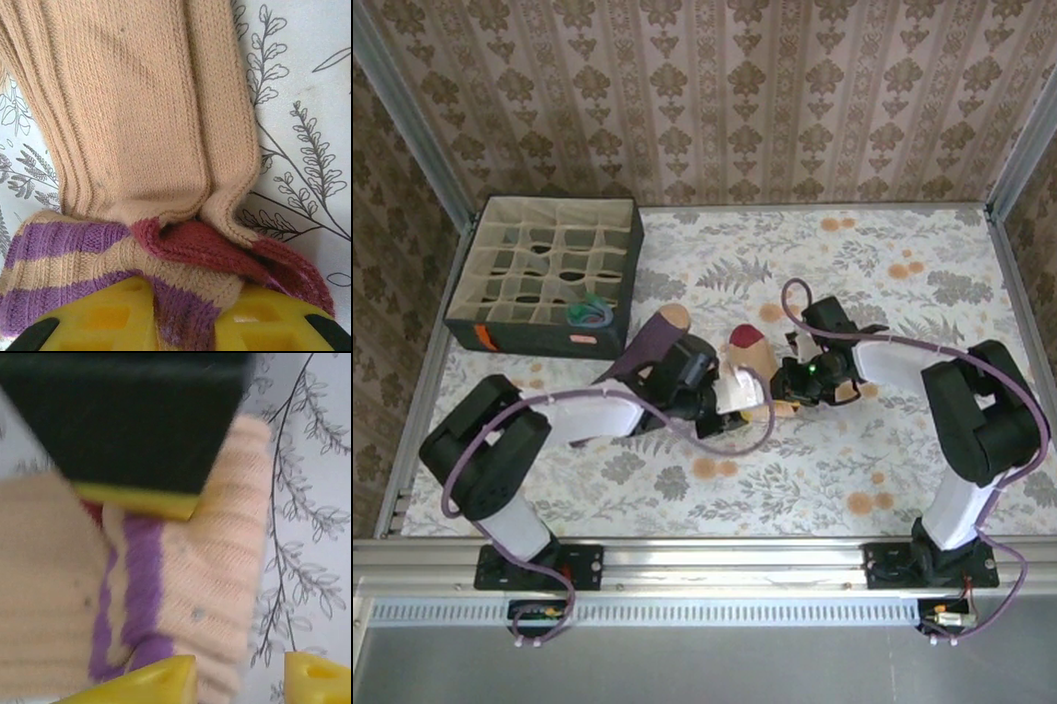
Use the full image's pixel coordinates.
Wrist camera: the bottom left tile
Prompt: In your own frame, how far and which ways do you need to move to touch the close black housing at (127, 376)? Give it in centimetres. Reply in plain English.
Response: 2.2 centimetres left, 6.0 centimetres up and 1.9 centimetres forward to reach the close black housing at (127, 376).

